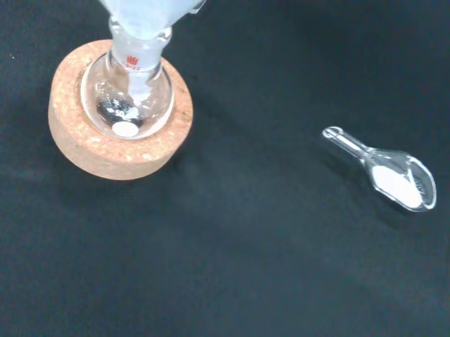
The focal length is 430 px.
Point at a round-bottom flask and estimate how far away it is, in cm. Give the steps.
Location: (127, 93)
Edge pixels: (85, 72), (171, 87)
Apparent size = sqrt((171 - 85)^2 + (87 - 72)^2) = 87 px
Physical size ≈ 4.6 cm
Depth = focal length * physical size / apparent size = 430 * 4.6 / 87 = 22.7 cm
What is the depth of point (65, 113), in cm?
22.5
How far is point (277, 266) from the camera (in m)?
0.28
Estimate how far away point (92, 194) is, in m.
0.25
